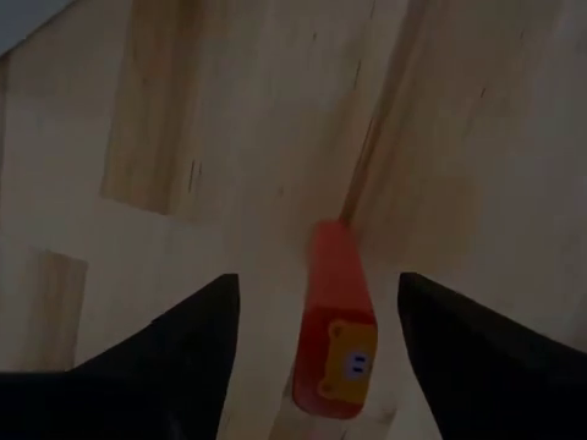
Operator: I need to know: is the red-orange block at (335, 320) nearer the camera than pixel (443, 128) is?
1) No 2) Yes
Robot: 2
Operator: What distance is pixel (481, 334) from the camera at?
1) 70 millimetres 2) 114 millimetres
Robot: 1
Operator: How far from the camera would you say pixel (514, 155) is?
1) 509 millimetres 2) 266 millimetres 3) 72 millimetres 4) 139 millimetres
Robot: 4
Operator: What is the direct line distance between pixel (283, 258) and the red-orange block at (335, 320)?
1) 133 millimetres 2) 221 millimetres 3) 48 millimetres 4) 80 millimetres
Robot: 4
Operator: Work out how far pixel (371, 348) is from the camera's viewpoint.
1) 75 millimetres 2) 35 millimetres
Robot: 1
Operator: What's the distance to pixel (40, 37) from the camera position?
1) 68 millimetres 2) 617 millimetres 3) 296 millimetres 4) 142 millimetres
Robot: 4
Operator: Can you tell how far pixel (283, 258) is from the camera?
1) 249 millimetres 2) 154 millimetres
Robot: 2
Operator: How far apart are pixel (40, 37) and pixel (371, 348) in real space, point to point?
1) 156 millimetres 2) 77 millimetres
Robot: 1
